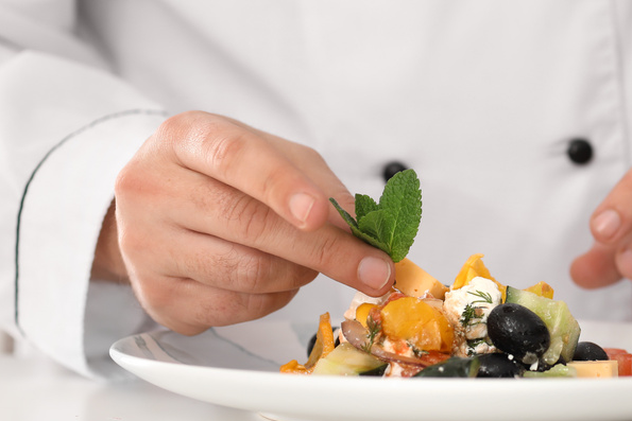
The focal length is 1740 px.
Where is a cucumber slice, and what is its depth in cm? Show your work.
Position in the image: (553, 323)
Edge pixels: (509, 286), (571, 361)
Span in the image = sqrt((571 - 509)^2 + (361 - 286)^2) = 97 px
True span ≈ 3.6 cm
Distance = focal length * true span / span in the image = 1740 * 3.6 / 97 = 64.6 cm
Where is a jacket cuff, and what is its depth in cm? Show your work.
Position in the image: (73, 242)
Edge pixels: (63, 362), (90, 123)
Span in the image = sqrt((90 - 63)^2 + (362 - 123)^2) = 241 px
True span ≈ 11.0 cm
Distance = focal length * true span / span in the image = 1740 * 11.0 / 241 = 79.4 cm
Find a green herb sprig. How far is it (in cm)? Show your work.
Position in the image: (388, 215)
Edge pixels: (364, 241), (417, 175)
Span in the image = sqrt((417 - 364)^2 + (241 - 175)^2) = 85 px
True span ≈ 3.2 cm
Distance = focal length * true span / span in the image = 1740 * 3.2 / 85 = 65.5 cm
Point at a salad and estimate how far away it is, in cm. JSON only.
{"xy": [449, 316], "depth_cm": 65.8}
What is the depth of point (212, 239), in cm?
71.2
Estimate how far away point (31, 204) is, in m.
0.802
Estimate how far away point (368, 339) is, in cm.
64.0
